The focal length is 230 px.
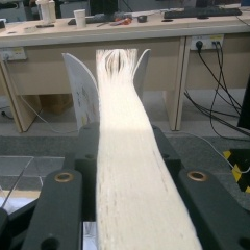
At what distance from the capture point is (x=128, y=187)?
0.229ft

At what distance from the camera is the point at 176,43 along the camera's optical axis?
136.5cm

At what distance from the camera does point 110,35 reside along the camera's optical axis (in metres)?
1.30

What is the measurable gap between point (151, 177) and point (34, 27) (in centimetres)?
168.9

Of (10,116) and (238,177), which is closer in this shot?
(238,177)

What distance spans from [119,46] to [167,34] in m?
0.28

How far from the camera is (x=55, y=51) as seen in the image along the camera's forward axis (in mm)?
1377

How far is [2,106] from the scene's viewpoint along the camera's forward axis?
82.74 inches

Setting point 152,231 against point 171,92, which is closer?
point 152,231

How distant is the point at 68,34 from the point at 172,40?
612 millimetres

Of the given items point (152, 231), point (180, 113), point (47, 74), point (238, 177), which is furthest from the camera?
point (180, 113)

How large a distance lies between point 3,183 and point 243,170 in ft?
4.37

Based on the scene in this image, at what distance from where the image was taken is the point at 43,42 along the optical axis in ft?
4.37

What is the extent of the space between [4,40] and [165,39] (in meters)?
0.98

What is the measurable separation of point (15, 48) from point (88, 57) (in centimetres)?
47.1

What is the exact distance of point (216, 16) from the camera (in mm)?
1407

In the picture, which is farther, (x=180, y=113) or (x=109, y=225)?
(x=180, y=113)

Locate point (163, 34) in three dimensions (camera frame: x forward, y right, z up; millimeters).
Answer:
(1315, 211, 511)

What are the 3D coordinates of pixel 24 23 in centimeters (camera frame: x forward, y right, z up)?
(167.7, -78.2, 79.3)

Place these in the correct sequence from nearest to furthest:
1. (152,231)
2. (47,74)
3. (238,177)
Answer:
1. (152,231)
2. (238,177)
3. (47,74)

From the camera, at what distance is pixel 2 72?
57.14 inches

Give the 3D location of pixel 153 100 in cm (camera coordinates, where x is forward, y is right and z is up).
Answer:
(214.1, 25.7, 22.6)

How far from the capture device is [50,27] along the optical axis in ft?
4.76
